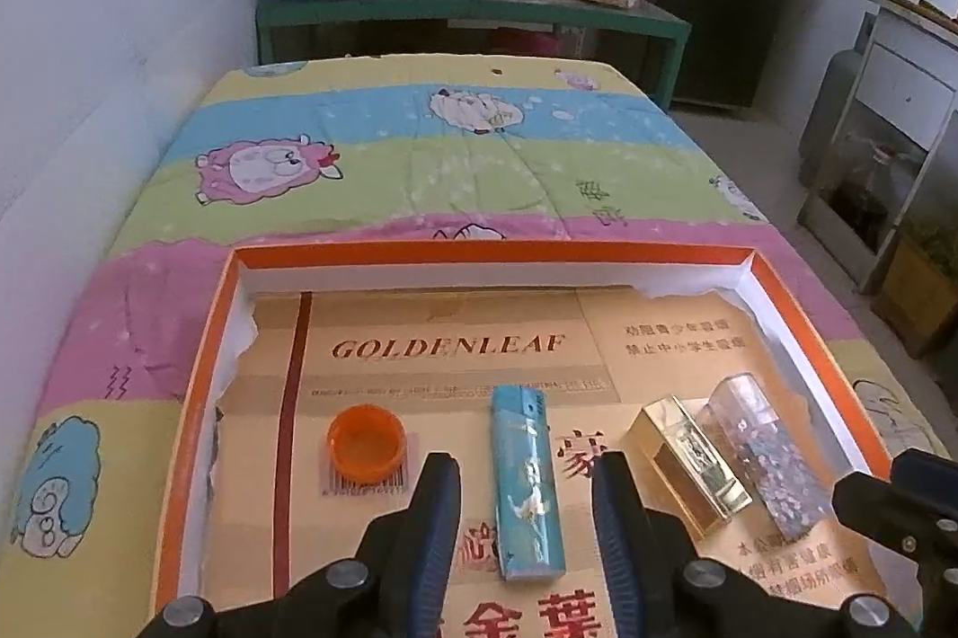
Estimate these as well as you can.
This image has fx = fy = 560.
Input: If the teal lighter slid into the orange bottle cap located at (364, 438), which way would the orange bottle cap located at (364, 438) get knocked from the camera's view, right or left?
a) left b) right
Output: a) left
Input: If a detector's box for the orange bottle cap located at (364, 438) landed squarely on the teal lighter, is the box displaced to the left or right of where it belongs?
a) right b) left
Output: a) right
